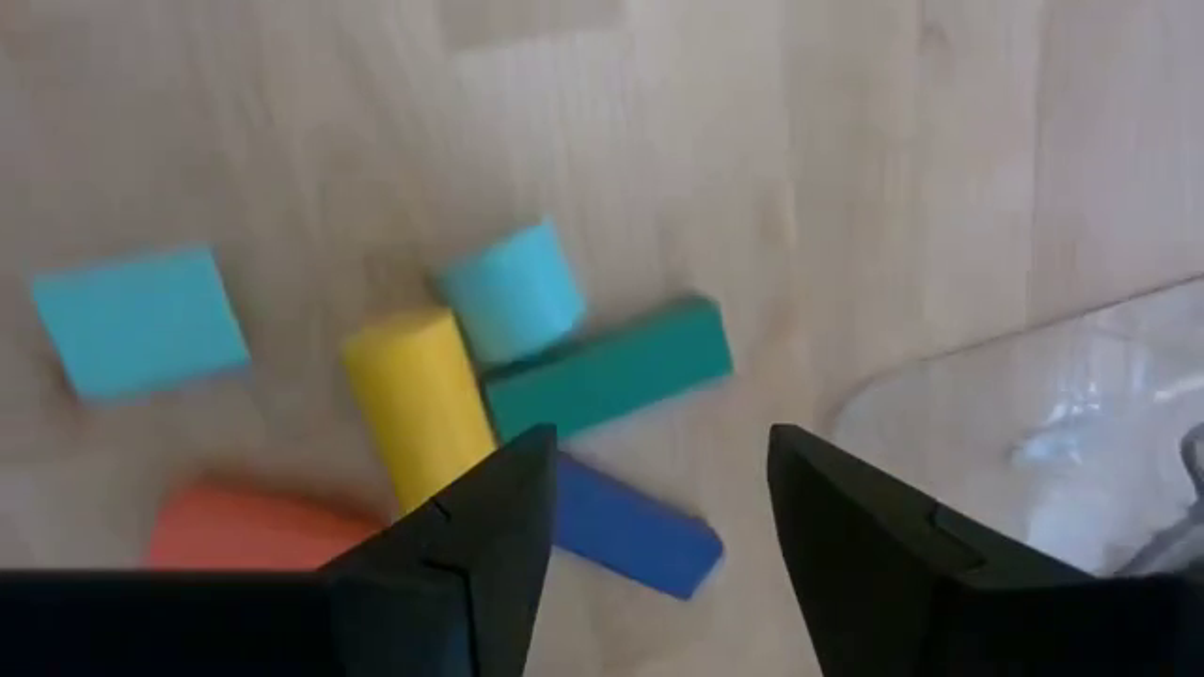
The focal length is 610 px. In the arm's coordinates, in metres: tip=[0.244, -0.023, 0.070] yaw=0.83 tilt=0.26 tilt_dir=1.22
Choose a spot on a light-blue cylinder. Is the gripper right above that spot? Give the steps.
Light-blue cylinder: at (512, 288)
Where the gripper would land: (585, 340)
Offset right in the image ≈ -0.020 m
Offset up in the image ≈ 0.018 m
Image right, in the arm's axes = (cos(yaw), sin(yaw)) = (cos(0.83), sin(0.83)) = (0.675, 0.738)
Image up, in the arm's axes = (-sin(yaw), cos(yaw)) = (-0.738, 0.675)
Move = offset right × image right + offset up × image up = -0.020 × (0.675, 0.738) + 0.018 × (-0.738, 0.675) = (-0.027, -0.003) m
New position = tip + move = (0.244, -0.023) + (-0.027, -0.003) = (0.217, -0.026) m
Distance to move = √((-0.027)² + (-0.003)²) = 0.027 m
Lined up (within 0.02 m)? 0.027 ≥ 0.02, so no
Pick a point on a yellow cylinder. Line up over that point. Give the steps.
Yellow cylinder: at (418, 403)
Where the gripper would land: (585, 340)
Offset right in the image ≈ -0.046 m
Offset up in the image ≈ -0.007 m
Image right, in the arm's axes = (cos(yaw), sin(yaw)) = (cos(0.83), sin(0.83)) = (0.675, 0.738)
Image up, in the arm's axes = (-sin(yaw), cos(yaw)) = (-0.738, 0.675)
Move = offset right × image right + offset up × image up = -0.046 × (0.675, 0.738) + (-0.007) × (-0.738, 0.675) = (-0.026, -0.039) m
New position = tip + move = (0.244, -0.023) + (-0.026, -0.039) = (0.218, -0.062) m
Distance to move = √((-0.026)² + (-0.039)²) = 0.047 m
Lined up before moving (within 0.02 m)? 0.047 ≥ 0.02, so no
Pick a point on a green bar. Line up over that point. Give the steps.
Green bar: at (612, 367)
Where the gripper would land: (585, 340)
Offset right in the image ≈ 0.008 m
Offset up in the image ≈ -0.007 m
Image right, in the arm's axes = (cos(yaw), sin(yaw)) = (cos(0.83), sin(0.83)) = (0.675, 0.738)
Image up, in the arm's axes = (-sin(yaw), cos(yaw)) = (-0.738, 0.675)
Move = offset right × image right + offset up × image up = 0.008 × (0.675, 0.738) + (-0.007) × (-0.738, 0.675) = (0.011, 0.001) m
New position = tip + move = (0.244, -0.023) + (0.011, 0.001) = (0.255, -0.022) m
Distance to move = √(0.011² + 0.001²) = 0.011 m
Lined up before moving (within 0.02 m)? 0.011 < 0.02, so yes
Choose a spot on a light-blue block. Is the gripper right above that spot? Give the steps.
Light-blue block: at (138, 320)
Where the gripper would land: (585, 340)
Offset right in the image ≈ -0.105 m
Offset up in the image ≈ 0.015 m
Image right, in the arm's axes = (cos(yaw), sin(yaw)) = (cos(0.83), sin(0.83)) = (0.675, 0.738)
Image up, in the arm's axes = (-sin(yaw), cos(yaw)) = (-0.738, 0.675)
Move = offset right × image right + offset up × image up = -0.105 × (0.675, 0.738) + 0.015 × (-0.738, 0.675) = (-0.082, -0.067) m
New position = tip + move = (0.244, -0.023) + (-0.082, -0.067) = (0.162, -0.090) m
Distance to move = √((-0.082)² + (-0.067)²) = 0.106 m
Lined up (within 0.02 m)? 0.106 ≥ 0.02, so no
